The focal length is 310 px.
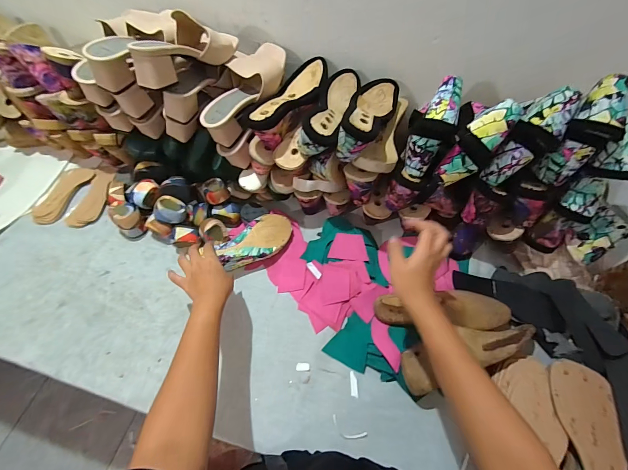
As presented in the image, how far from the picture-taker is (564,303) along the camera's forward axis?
1.888 ft

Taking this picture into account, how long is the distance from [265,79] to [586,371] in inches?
29.04

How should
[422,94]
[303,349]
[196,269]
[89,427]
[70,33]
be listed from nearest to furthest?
[196,269]
[303,349]
[422,94]
[70,33]
[89,427]

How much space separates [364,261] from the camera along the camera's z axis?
0.63 metres

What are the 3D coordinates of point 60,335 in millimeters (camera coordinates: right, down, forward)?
(-477, 189, 590)

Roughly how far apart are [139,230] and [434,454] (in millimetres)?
706

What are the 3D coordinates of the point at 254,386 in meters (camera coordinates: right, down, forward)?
(-0.102, 0.263, 0.542)

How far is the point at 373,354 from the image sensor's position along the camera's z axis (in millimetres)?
553

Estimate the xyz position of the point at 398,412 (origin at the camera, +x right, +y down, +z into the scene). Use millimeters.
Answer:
(140, 295, 521)

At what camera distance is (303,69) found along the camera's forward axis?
65.0 centimetres

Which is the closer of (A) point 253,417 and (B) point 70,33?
(A) point 253,417

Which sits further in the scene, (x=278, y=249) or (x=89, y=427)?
(x=89, y=427)

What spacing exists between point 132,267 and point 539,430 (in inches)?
30.12

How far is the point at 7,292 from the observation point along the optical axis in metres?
0.63

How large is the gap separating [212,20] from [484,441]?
0.81 metres

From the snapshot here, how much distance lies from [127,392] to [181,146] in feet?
1.55

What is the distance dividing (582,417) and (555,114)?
0.44 meters

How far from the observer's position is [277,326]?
0.60 metres

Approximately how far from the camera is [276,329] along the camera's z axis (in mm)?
595

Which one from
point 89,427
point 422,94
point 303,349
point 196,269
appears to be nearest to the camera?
point 196,269

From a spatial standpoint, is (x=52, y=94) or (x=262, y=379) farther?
(x=52, y=94)

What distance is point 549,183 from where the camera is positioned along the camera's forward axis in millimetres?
508

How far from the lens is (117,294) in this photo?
63.2cm
